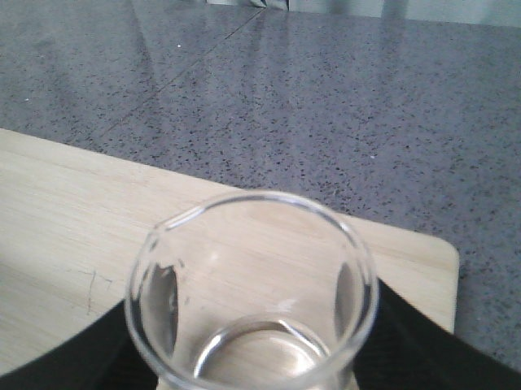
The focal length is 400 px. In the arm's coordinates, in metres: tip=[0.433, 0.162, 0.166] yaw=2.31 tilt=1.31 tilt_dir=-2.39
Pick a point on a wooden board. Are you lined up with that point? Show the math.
Wooden board: pixel (80, 209)
Spot straight below the gripper: (271, 338)
Error right in the image ≈ -0.086 m
Error up in the image ≈ 0.070 m
Image right, in the arm's axes = (cos(yaw), sin(yaw)) = (cos(2.31), sin(2.31)) = (-0.674, 0.739)
Image up, in the arm's axes = (-sin(yaw), cos(yaw)) = (-0.739, -0.674)
Move = error right × image right + error up × image up = -0.086 × (-0.674, 0.739) + 0.070 × (-0.739, -0.674) = (0.006, -0.111) m
Target = tip + move = (0.433, 0.162) + (0.006, -0.111) = (0.439, 0.051) m
Distance to move = √(0.006² + (-0.111)²) = 0.111 m
Lined up (within 0.02 m)? 0.111 ≥ 0.02, so no
